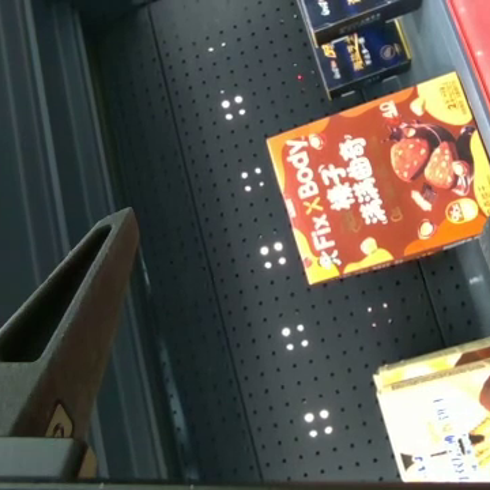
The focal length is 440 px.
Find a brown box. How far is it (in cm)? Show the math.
Pixel: (392, 191)
Edge pixels: (289, 216), (484, 147)
Span in the image = sqrt((484 - 289)^2 + (216 - 147)^2) = 207 px
Real span ≈ 16.9 cm
Depth = focal length * real span / span in the image = 440 * 16.9 / 207 = 35.9 cm
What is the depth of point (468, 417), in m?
0.352
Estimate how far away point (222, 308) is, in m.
0.622
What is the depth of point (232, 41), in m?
0.656
